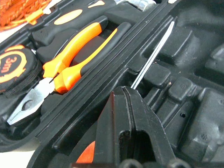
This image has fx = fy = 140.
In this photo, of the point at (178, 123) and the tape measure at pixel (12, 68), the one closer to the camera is the point at (178, 123).
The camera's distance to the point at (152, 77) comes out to 10.0 centimetres.
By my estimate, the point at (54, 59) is 12.8 centimetres from the camera.
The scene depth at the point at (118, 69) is 10.8 centimetres.
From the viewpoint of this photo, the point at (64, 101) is 9.6 centimetres away.
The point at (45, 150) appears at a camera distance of 8.3 centimetres.
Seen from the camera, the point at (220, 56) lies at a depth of 10.2 centimetres.
